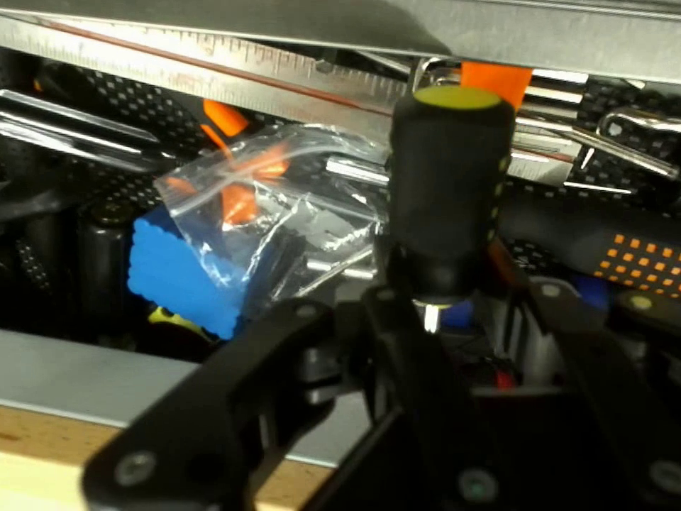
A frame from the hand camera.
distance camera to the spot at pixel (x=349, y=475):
8cm
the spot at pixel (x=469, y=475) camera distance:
7cm
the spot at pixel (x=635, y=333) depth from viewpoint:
11cm
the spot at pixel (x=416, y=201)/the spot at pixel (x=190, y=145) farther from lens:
the spot at pixel (x=190, y=145)
